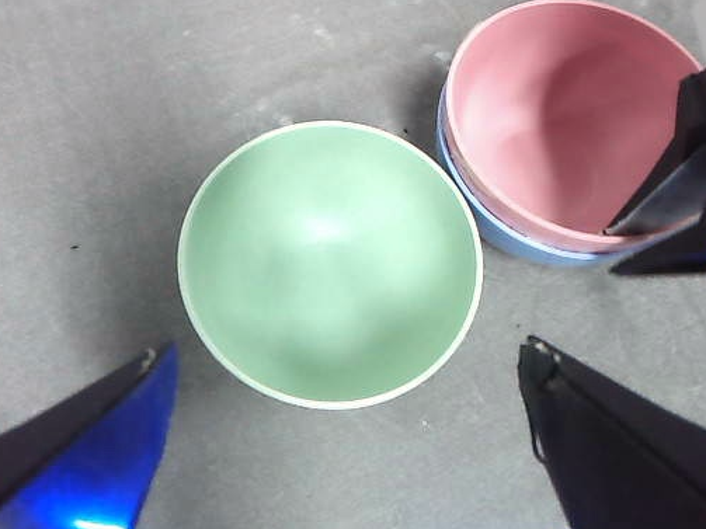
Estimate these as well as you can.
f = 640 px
Question: For a two-finger grasp, how wide is the green bowl at (x=327, y=267)? In centimeters, please. Roughly is fine. Answer in JSON.
Answer: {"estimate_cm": 15}

Question: Estimate depth: the blue bowl at (x=508, y=237). In centimeters, please. Roughly is fine. Answer in JSON.
Answer: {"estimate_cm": 34}

Question: distance from the green bowl at (x=327, y=267) to the blue bowl at (x=508, y=237)? In centimeters, please. Roughly is fine. Answer in JSON.
Answer: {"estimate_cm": 11}

